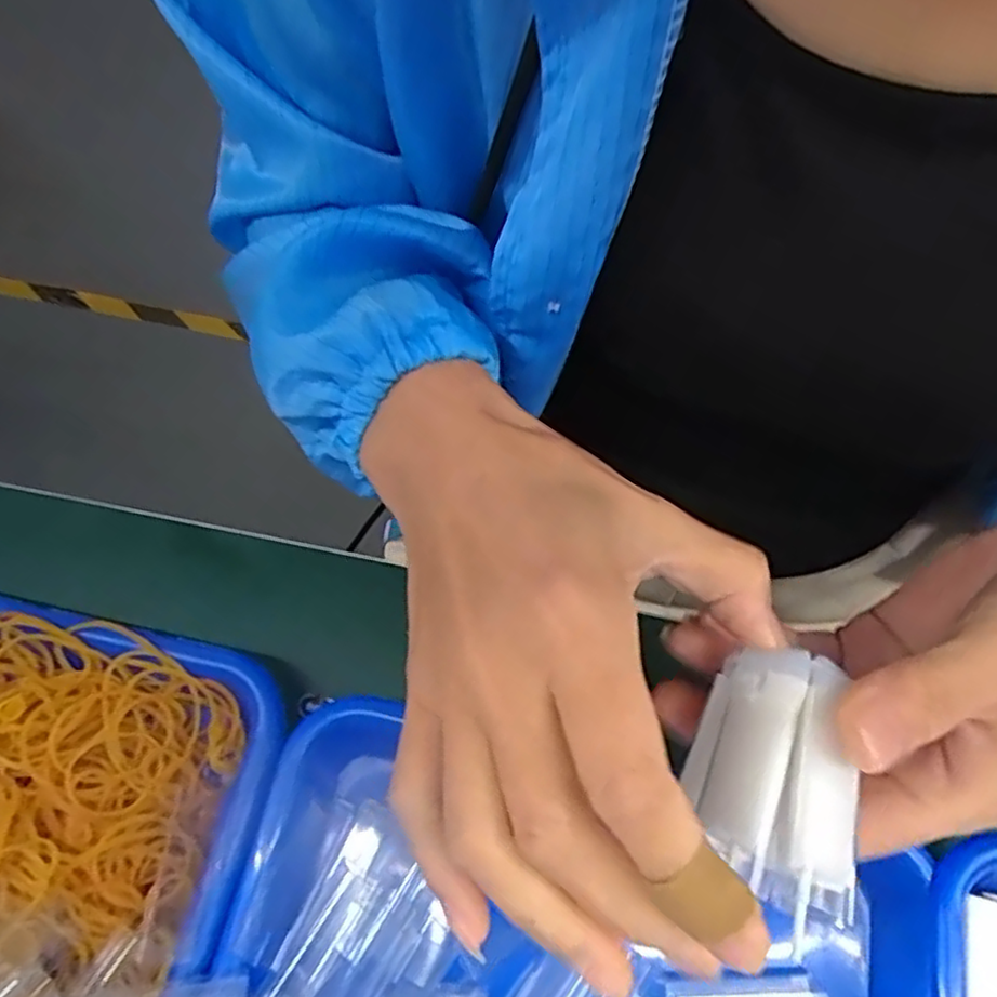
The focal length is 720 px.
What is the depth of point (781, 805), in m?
0.176
